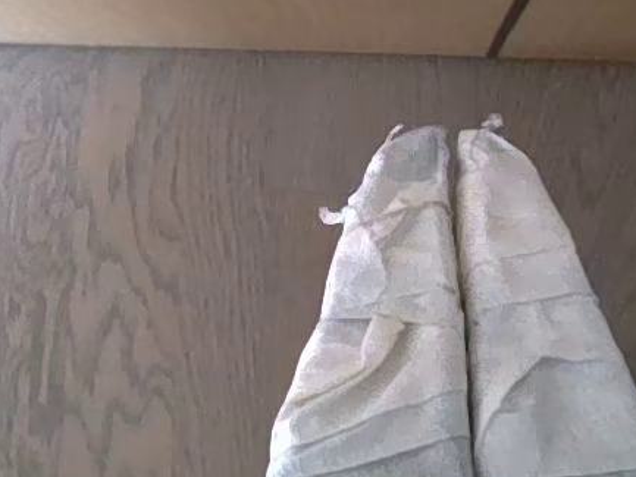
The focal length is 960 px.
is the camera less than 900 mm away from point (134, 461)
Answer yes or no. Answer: yes
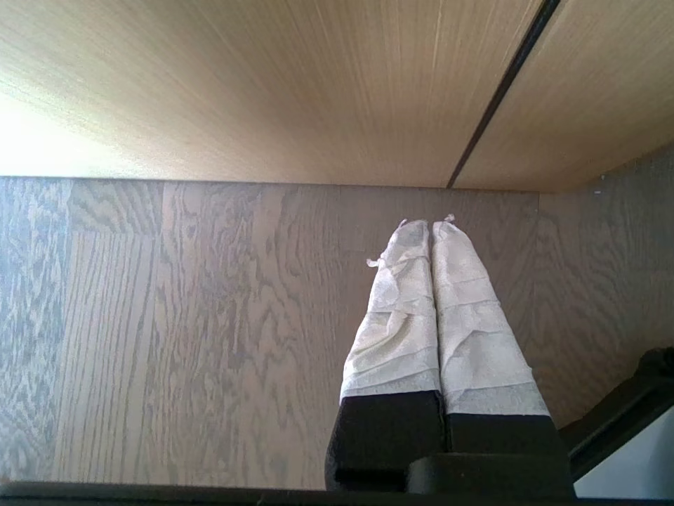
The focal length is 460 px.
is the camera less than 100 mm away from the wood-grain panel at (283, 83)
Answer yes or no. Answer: no
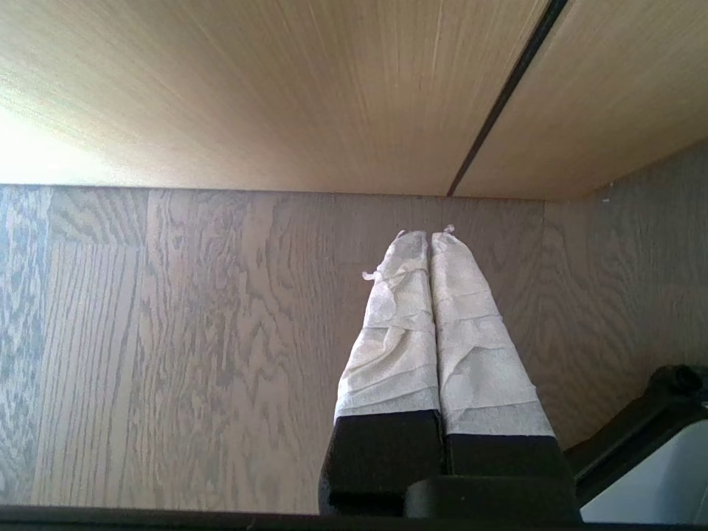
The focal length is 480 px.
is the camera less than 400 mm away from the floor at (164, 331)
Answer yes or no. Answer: no
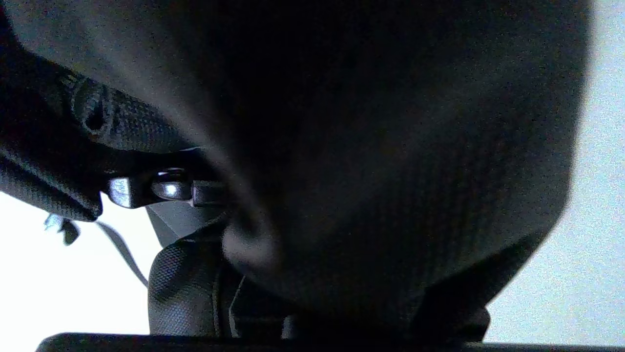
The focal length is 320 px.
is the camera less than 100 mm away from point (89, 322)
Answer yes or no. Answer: no
